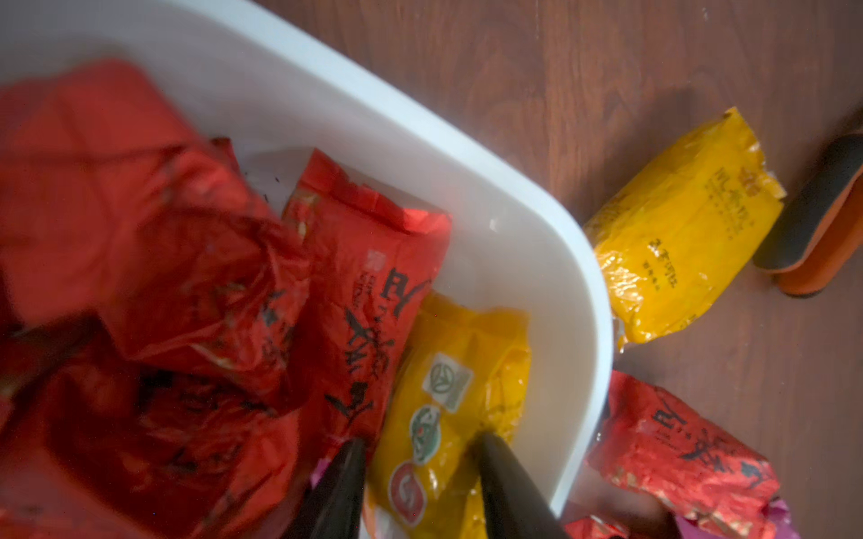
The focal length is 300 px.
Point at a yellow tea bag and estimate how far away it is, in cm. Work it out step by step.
Pixel: (678, 231)
Endpoints: (636, 175), (726, 287)
Size in pixels = √((726 - 636)² + (287 - 175)²) = 144 px
Real size ≈ 6.7 cm
Depth = focal length · real size / size in pixels = 300 · 6.7 / 144 = 14.0 cm
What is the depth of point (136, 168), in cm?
6.5
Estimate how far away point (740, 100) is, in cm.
17.6
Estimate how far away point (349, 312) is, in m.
0.09
